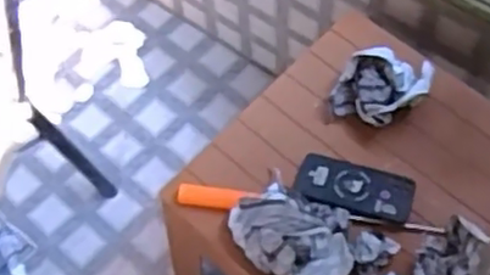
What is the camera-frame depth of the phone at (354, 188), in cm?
116.9
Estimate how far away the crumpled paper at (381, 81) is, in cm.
121.1
